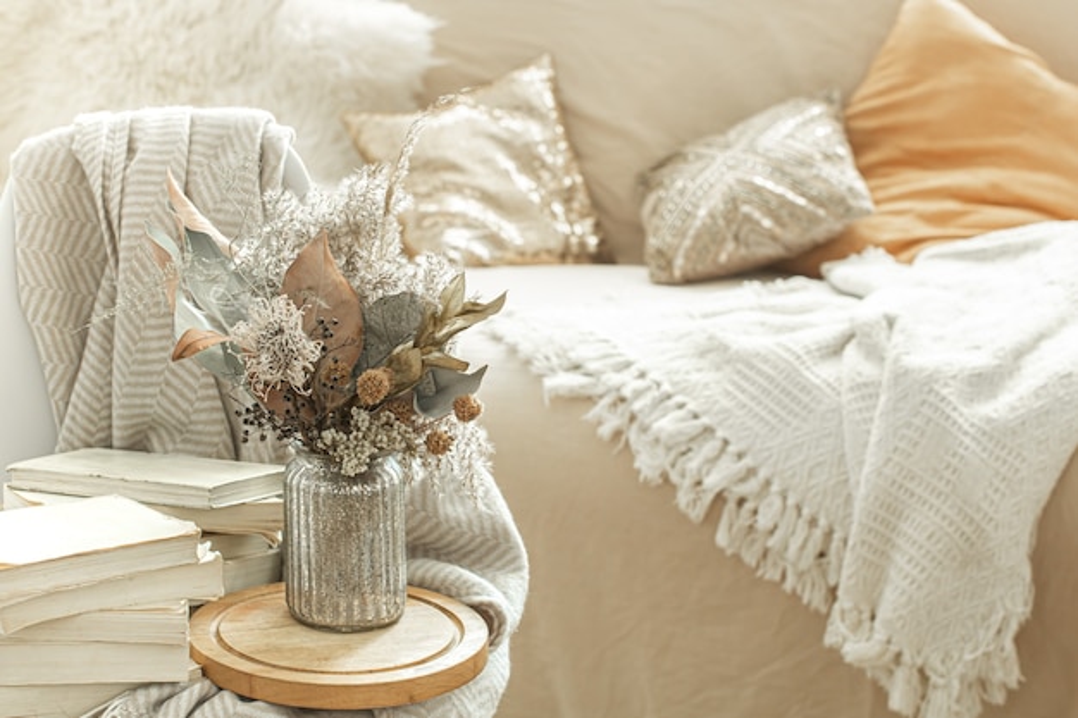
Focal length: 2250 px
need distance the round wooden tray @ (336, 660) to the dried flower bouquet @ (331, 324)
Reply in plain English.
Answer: The round wooden tray @ (336, 660) and the dried flower bouquet @ (331, 324) sit about 0.29 meters from each other.
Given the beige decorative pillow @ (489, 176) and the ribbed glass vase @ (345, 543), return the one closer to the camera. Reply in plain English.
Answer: Looking at the beige decorative pillow @ (489, 176) and the ribbed glass vase @ (345, 543), the camera sits closer to the ribbed glass vase.
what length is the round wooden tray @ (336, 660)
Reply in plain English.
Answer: Lengthwise, the round wooden tray @ (336, 660) comes in at around 0.26 meters.
